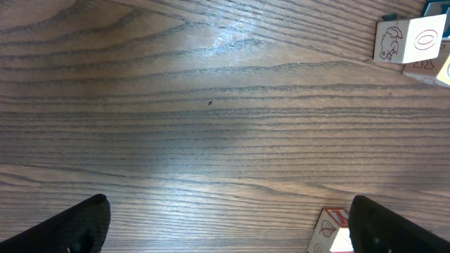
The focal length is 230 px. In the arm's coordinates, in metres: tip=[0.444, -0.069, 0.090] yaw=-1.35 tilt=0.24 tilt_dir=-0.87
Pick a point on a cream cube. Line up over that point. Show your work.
Cream cube: pixel (408, 38)
Going straight down, the gripper lands at: (198, 129)
Gap right in the image ≈ 0.148 m
Gap up in the image ≈ 0.070 m
Image right, in the arm's axes = (cos(yaw), sin(yaw)) = (cos(-1.35), sin(-1.35)) = (0.219, -0.976)
Image up, in the arm's axes = (-sin(yaw), cos(yaw)) = (0.976, 0.219)
Move = gap right * image right + gap up * image up = 0.148 * (0.219, -0.976) + 0.070 * (0.976, 0.219) = (0.101, -0.129) m
New position = tip + move = (0.444, -0.069) + (0.101, -0.129) = (0.545, -0.198) m
Length of the move = sqrt(0.101^2 + (-0.129)^2) = 0.164 m
Lined up before moving (within 0.02 m)? 0.164 >= 0.02, so no
